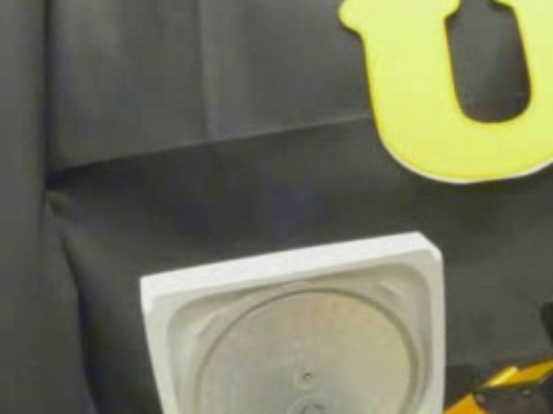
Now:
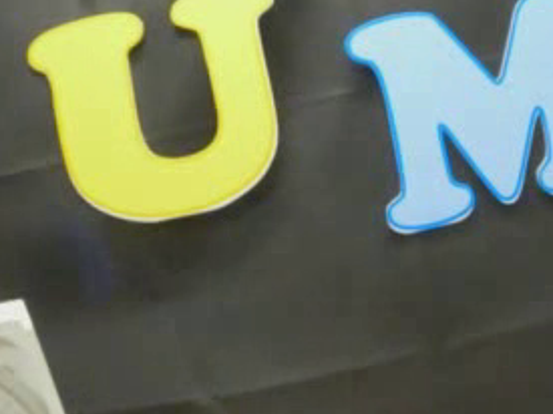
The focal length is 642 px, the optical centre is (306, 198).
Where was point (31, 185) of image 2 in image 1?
[331, 140]
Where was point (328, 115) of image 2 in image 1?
out of view
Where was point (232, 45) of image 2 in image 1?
[546, 23]
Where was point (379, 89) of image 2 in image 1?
out of view
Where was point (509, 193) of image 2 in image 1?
out of view
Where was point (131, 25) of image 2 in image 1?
out of view
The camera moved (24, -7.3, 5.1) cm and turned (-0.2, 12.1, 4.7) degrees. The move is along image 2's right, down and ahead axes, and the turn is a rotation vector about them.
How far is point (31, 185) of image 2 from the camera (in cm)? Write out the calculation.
In image 1: (331, 140)
Lens distortion: too large to triangulate
Estimated depth ≈ 87.8 cm
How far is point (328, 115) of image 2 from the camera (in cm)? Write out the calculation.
In image 1: out of view, so can't triangulate
Estimated depth ≈ 86.5 cm
